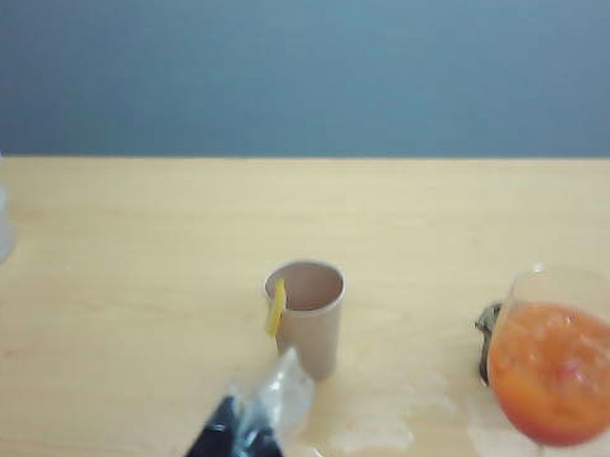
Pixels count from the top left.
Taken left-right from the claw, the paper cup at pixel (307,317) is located 0.016 meters right.
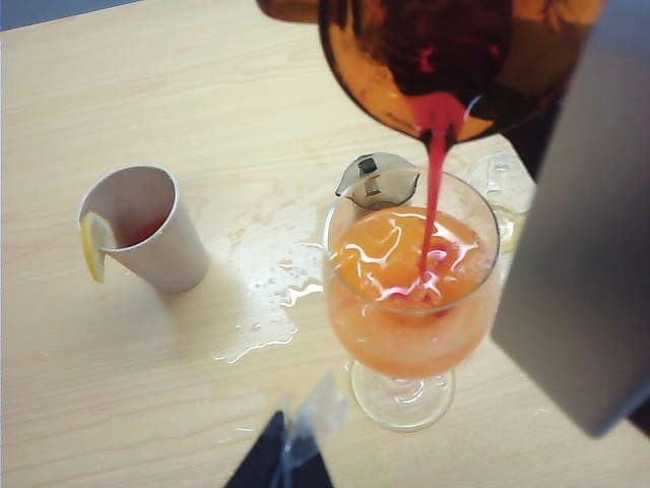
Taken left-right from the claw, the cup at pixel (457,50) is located 0.036 meters right.
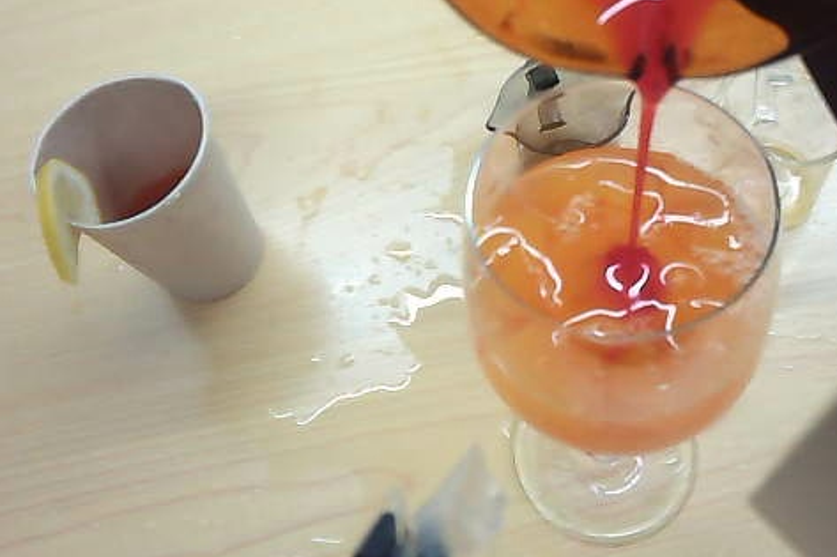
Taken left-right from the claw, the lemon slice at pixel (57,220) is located 0.147 meters left.
